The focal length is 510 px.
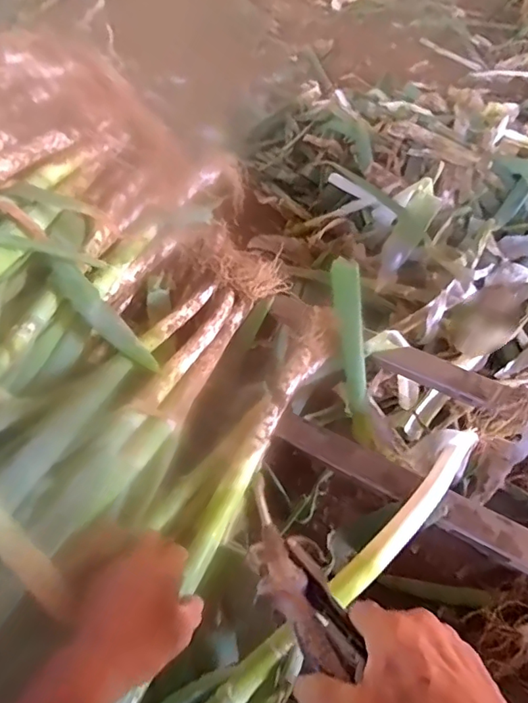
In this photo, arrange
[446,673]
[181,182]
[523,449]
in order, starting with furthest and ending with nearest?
[181,182] > [523,449] > [446,673]

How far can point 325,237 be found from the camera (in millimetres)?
1122

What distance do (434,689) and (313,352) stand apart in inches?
16.60

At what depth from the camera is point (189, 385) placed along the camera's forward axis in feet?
1.965

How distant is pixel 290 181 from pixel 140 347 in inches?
33.09

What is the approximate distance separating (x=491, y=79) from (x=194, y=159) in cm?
126.7

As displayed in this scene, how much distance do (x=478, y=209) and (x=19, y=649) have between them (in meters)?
1.075

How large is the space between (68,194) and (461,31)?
5.615 feet

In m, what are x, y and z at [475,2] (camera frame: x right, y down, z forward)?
(0.768, -1.272, 1.836)

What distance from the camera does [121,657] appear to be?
14.29 inches

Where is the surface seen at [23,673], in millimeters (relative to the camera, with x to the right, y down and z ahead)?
(-173, 232, 366)

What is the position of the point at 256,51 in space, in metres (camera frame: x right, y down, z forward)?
(-0.025, -1.025, 1.721)

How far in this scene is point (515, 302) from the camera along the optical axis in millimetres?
973

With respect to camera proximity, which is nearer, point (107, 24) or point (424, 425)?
point (424, 425)

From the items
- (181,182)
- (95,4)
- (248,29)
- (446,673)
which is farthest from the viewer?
(95,4)

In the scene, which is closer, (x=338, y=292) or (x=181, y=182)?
(x=338, y=292)

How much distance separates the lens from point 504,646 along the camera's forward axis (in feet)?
2.217

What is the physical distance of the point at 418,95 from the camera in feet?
4.151

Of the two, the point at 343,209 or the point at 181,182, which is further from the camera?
the point at 343,209

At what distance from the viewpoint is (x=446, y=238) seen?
40.94 inches

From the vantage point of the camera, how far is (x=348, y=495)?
83.7 centimetres

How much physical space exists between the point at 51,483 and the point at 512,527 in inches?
19.00

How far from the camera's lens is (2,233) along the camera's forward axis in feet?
1.592
